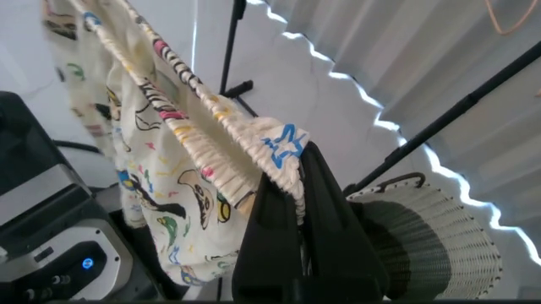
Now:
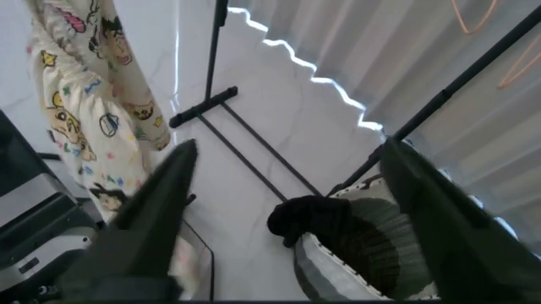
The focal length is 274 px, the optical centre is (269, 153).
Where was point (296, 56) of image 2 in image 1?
[315, 50]
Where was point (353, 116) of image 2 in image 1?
[370, 115]
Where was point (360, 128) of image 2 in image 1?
[376, 128]
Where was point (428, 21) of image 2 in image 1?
[456, 19]
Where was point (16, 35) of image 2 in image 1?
[39, 23]
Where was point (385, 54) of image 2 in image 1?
[408, 52]
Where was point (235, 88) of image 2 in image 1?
[250, 82]
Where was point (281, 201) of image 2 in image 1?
hidden
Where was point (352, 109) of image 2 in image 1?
[369, 107]
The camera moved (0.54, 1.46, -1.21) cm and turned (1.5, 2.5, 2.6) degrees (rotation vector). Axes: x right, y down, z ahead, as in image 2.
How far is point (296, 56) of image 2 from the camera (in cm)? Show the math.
Match in image 1: (315, 50)
Lens distortion: small
Corrected for the turn = (315, 50) rotated by (-1.5, -2.5, -2.6) degrees = (298, 57)
Shift in x = 298 - 296 = 2 px, too small to triangulate
Estimated depth ~ 160.2 cm
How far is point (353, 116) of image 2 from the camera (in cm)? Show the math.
Match in image 1: (370, 115)
Lens distortion: small
Corrected for the turn = (370, 115) rotated by (-1.5, -2.5, -2.6) degrees = (355, 119)
Shift in y = 119 - 116 = 3 px, too small to triangulate
Estimated depth ~ 152.7 cm
